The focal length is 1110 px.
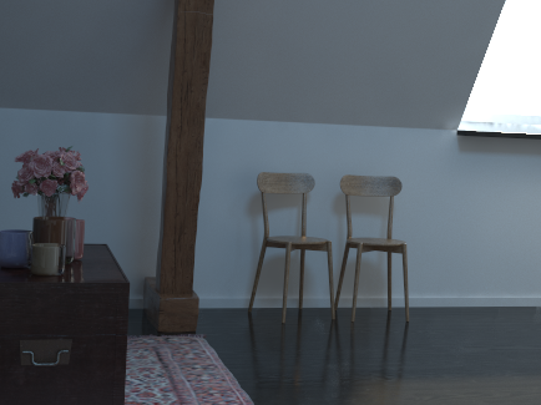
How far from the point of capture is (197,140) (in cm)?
494

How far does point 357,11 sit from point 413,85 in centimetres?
58

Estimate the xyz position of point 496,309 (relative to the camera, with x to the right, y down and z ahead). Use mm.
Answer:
(1210, 576, 5865)

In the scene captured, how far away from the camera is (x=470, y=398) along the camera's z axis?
3.92 m

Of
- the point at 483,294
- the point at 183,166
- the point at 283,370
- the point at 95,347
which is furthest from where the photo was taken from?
the point at 483,294

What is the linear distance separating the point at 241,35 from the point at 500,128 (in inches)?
67.7

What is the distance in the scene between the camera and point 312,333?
5052mm

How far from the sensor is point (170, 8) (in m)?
5.07

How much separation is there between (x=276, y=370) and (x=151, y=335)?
2.60 ft

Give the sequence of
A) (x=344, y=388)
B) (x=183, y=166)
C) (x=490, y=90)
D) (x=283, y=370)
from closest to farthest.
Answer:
(x=344, y=388), (x=283, y=370), (x=183, y=166), (x=490, y=90)

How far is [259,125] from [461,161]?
112cm

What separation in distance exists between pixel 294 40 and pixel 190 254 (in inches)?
44.7

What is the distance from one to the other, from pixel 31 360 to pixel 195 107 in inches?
80.8

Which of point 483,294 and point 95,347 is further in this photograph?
point 483,294

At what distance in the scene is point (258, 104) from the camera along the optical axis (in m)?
5.54

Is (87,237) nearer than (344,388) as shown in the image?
No

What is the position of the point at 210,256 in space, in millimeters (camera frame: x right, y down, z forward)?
(-297, 266, 5631)

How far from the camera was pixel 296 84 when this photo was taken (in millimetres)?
5483

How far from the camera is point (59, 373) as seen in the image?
10.1 feet

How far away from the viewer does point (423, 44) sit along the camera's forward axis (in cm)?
540

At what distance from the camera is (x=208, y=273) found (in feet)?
18.5

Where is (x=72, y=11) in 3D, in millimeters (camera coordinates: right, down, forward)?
(-875, -852, 5022)

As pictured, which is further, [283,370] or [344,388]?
[283,370]
